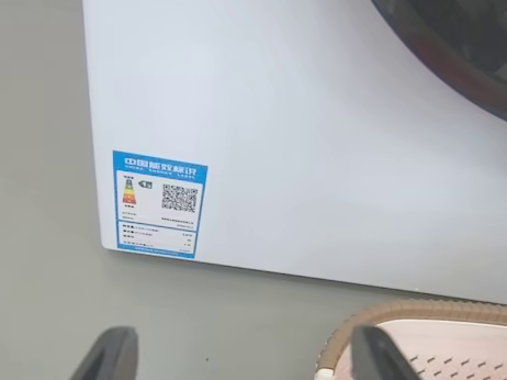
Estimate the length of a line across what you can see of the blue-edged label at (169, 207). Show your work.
Real span ≈ 6.4 cm
Opposite edges: (115, 200), (200, 212)
Apparent span = √((200 − 115)² + (212 − 200)²) = 86 px
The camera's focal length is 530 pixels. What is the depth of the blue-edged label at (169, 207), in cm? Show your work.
Distance from the camera = focal length × real span ÷ apparent span = 530 × 6.4 ÷ 86 = 39.4 cm
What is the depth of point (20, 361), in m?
0.410
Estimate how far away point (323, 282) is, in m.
0.490
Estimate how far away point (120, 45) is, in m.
0.293
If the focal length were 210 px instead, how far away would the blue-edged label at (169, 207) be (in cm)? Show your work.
Distance from the camera = focal length × real span ÷ apparent span = 210 × 6.4 ÷ 86 = 15.6 cm
